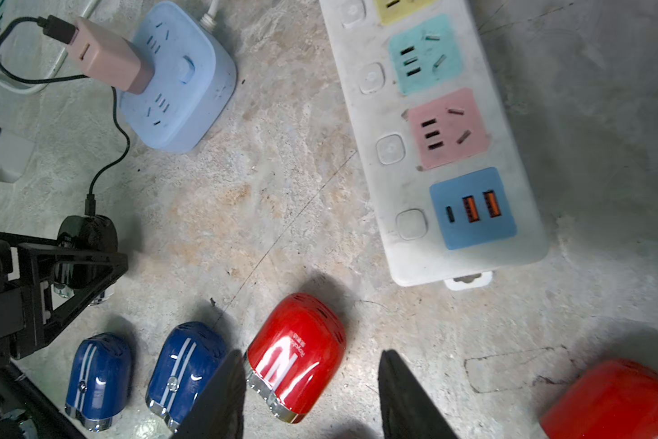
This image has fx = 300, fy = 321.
> I need the approach-axis distance from the fingertips to the white power strip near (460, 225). Give it in centimetres. A rough figure will do.
8cm
> From the wrist cam's point of view, where is the white power strip relative to the gripper's aim, horizontally and vertically (centimetres)? A rough figure will do.
Right 8cm, then up 0cm
